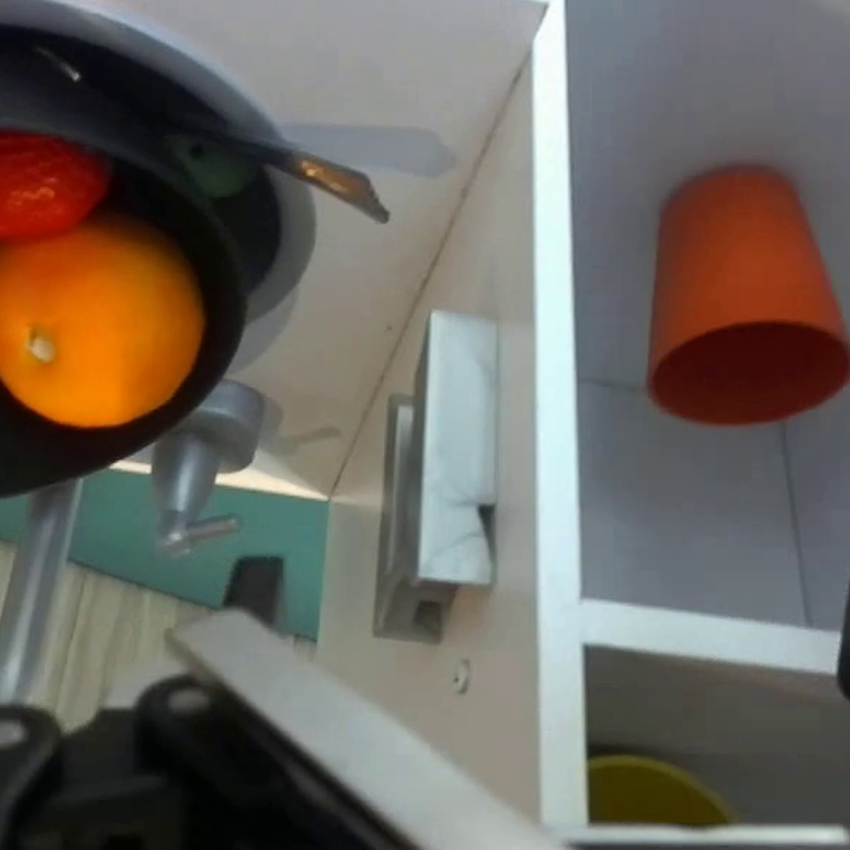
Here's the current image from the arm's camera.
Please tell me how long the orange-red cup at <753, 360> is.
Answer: 10.4 cm
